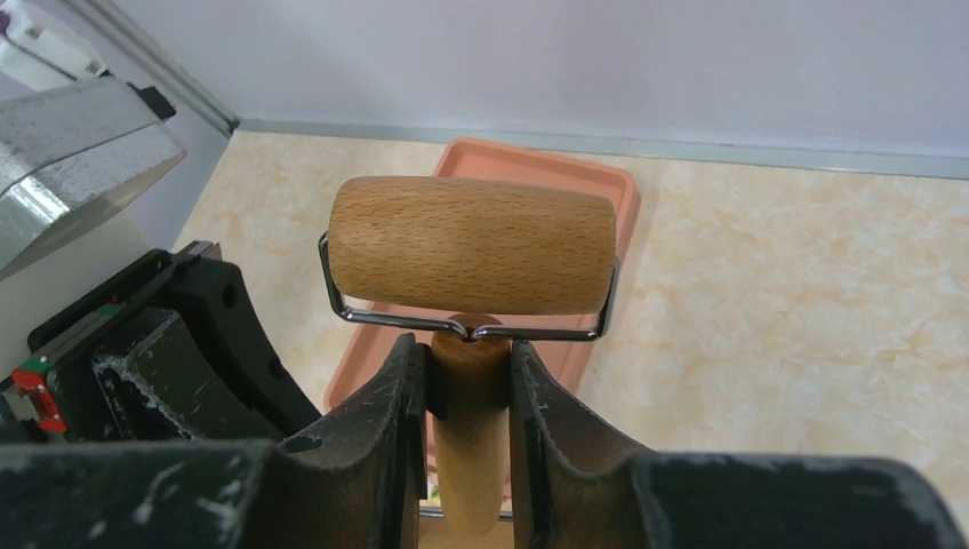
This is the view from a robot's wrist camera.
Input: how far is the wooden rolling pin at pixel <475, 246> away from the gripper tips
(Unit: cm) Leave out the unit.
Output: 4.9
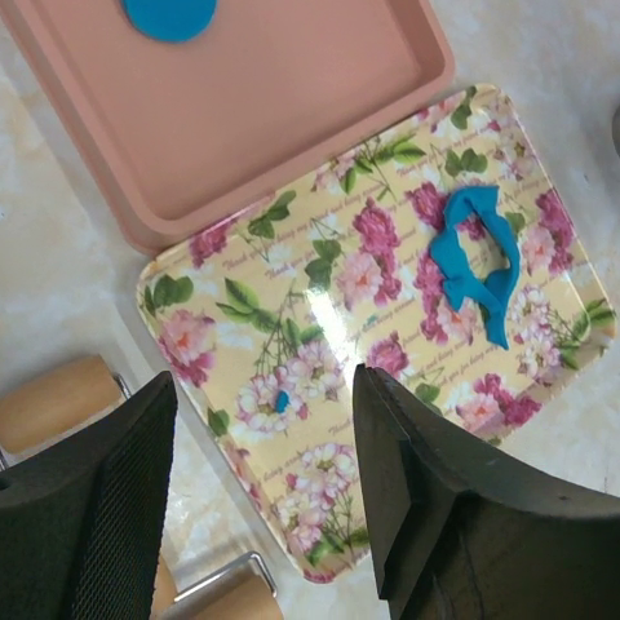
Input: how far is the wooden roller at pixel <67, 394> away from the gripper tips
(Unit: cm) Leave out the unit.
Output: 16.1
